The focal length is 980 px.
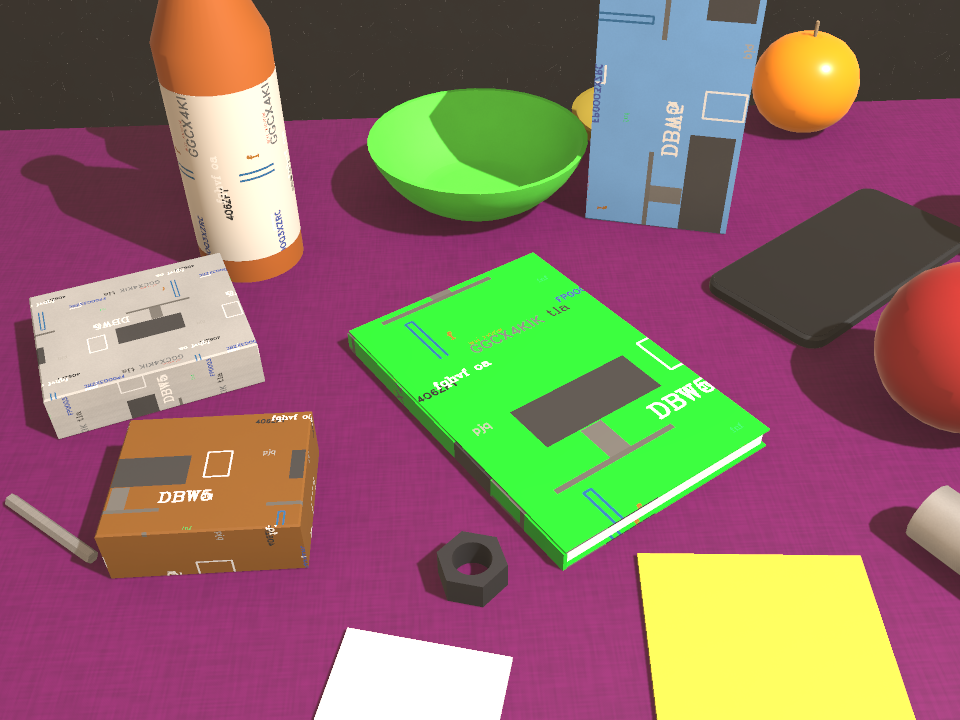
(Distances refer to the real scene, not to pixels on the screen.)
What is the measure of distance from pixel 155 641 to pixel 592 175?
360 mm

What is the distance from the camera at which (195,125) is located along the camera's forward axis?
19.73 inches

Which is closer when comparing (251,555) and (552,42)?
(251,555)

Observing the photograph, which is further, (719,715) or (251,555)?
(251,555)

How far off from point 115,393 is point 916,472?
1.229 feet

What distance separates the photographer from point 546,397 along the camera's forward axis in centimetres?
47.1

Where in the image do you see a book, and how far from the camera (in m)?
(556, 404), 0.467 m

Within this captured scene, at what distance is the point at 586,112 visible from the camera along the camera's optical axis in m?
0.689

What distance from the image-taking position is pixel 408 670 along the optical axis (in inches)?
14.58

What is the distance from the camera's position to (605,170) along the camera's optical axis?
58.6 centimetres

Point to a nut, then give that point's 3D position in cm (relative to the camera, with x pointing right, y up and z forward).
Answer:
[472, 553], at (-0.3, -8.0, 40.7)

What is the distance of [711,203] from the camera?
584mm

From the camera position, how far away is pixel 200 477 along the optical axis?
41.2 centimetres

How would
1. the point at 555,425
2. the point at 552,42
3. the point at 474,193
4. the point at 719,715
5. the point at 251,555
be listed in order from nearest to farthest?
1. the point at 719,715
2. the point at 251,555
3. the point at 555,425
4. the point at 474,193
5. the point at 552,42

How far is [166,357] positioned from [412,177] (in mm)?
225

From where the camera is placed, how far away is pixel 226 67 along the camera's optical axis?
0.483 meters

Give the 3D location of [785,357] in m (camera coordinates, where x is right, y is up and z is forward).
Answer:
(0.159, 0.001, 0.508)

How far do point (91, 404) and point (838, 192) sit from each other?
0.466m

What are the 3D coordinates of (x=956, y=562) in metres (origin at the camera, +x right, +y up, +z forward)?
(0.191, -0.081, 0.392)
